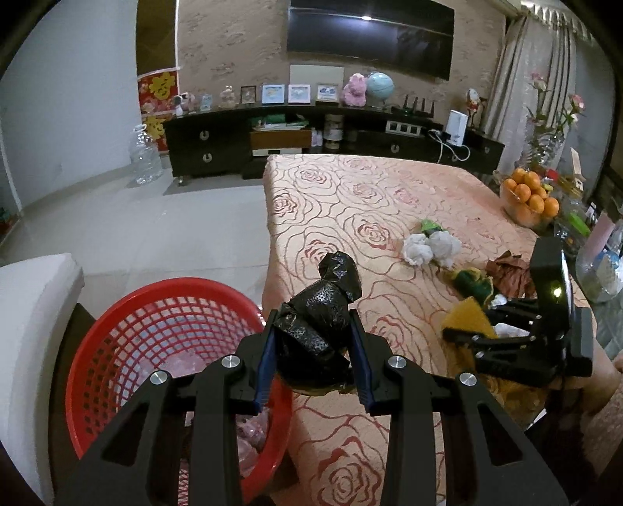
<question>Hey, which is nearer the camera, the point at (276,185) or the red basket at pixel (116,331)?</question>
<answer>red basket at pixel (116,331)</answer>
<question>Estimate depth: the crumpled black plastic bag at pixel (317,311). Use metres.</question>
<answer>0.104</answer>
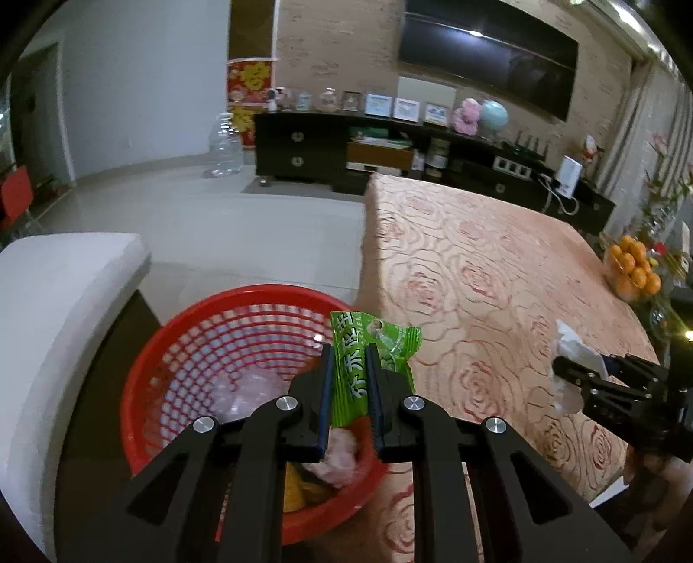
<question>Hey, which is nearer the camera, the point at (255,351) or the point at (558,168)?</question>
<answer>point at (255,351)</answer>
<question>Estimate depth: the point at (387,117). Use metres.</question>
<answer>1.150</answer>
